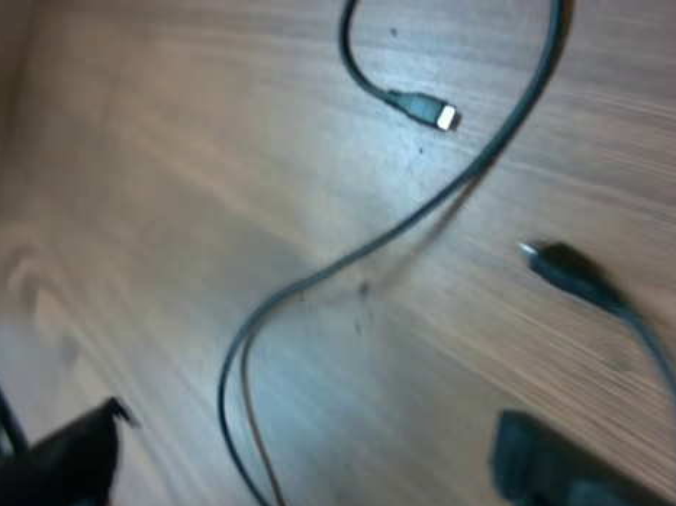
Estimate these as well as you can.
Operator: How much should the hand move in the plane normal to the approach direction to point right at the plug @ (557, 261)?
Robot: right 12 cm, then down 2 cm
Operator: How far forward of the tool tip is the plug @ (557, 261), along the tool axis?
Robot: 13 cm
